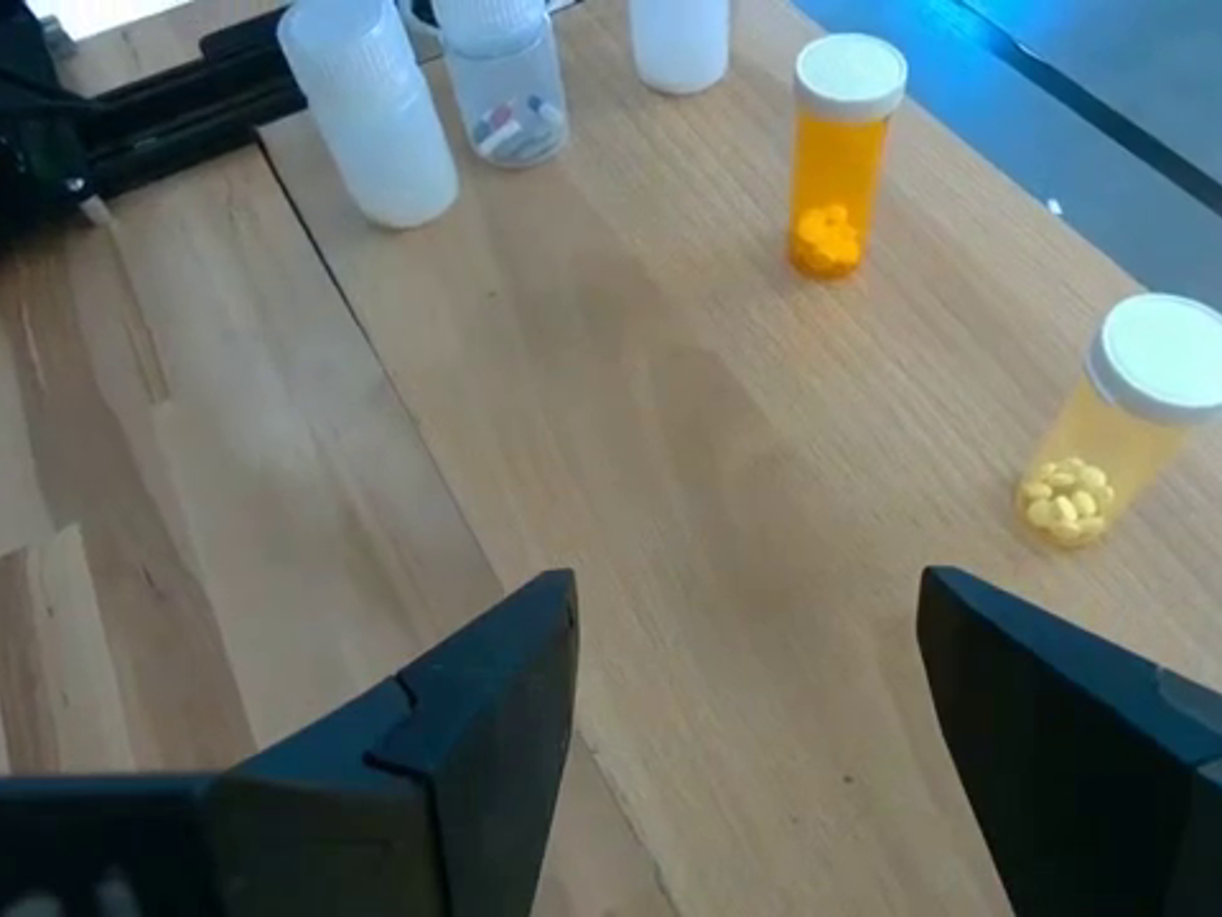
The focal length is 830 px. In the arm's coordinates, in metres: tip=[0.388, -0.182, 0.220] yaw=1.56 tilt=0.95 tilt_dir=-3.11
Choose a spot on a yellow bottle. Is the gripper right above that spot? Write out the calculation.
Yellow bottle: at (1126, 421)
Spot straight below the gripper: (755, 753)
Offset right in the picture ≈ 0.071 m
Offset up in the picture ≈ 0.045 m
Picture right, in the arm's axes = (cos(yaw), sin(yaw)) = (cos(1.56), sin(1.56)) = (0.011, 1.000)
Picture up, in the arm's axes = (-sin(yaw), cos(yaw)) = (-1.000, 0.011)
Move = offset right * picture right + offset up * picture up = 0.071 * (0.011, 1.000) + 0.045 * (-1.000, 0.011) = (-0.044, 0.071) m
Goal = tip + move = (0.388, -0.182) + (-0.044, 0.071) = (0.344, -0.111) m
Distance to move = sqrt((-0.044)^2 + 0.071^2) = 0.084 m
Lined up (within 0.02 m)? 0.084 >= 0.02, so no
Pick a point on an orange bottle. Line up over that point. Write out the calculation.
Orange bottle: at (843, 154)
Spot straight below the gripper: (755, 753)
Offset right in the picture ≈ 0.028 m
Offset up in the picture ≈ 0.131 m
Picture right, in the arm's axes = (cos(yaw), sin(yaw)) = (cos(1.56), sin(1.56)) = (0.011, 1.000)
Picture up, in the arm's axes = (-sin(yaw), cos(yaw)) = (-1.000, 0.011)
Move = offset right * picture right + offset up * picture up = 0.028 * (0.011, 1.000) + 0.131 * (-1.000, 0.011) = (-0.131, 0.029) m
Goal = tip + move = (0.388, -0.182) + (-0.131, 0.029) = (0.257, -0.153) m
Distance to move = sqrt((-0.131)^2 + 0.029^2) = 0.134 m
Lined up to begin with (within 0.02 m)? 0.134 >= 0.02, so no
